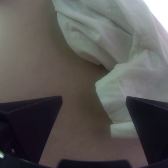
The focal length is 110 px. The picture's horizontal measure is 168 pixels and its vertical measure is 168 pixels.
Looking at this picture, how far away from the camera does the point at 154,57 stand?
13.4 cm

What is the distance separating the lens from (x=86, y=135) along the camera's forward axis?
0.534ft

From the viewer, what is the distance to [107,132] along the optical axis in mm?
169

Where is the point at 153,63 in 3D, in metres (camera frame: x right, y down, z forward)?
(0.102, -0.028, 0.135)

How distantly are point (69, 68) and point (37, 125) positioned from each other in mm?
131

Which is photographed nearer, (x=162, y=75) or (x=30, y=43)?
(x=162, y=75)

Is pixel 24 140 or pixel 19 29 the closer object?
pixel 24 140

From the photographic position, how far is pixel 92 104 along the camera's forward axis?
0.178m

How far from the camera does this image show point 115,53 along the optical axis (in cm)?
15.6

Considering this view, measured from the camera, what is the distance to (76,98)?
17.6cm

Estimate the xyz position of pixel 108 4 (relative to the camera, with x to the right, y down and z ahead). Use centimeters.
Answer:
(3.8, -13.3, 14.3)

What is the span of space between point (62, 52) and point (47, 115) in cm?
13.9

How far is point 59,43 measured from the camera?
7.76 inches

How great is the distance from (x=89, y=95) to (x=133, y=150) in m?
0.140

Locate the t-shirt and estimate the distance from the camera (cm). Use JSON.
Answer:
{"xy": [148, 80], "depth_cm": 13.7}

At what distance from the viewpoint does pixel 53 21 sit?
0.686 ft

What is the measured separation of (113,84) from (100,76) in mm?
71
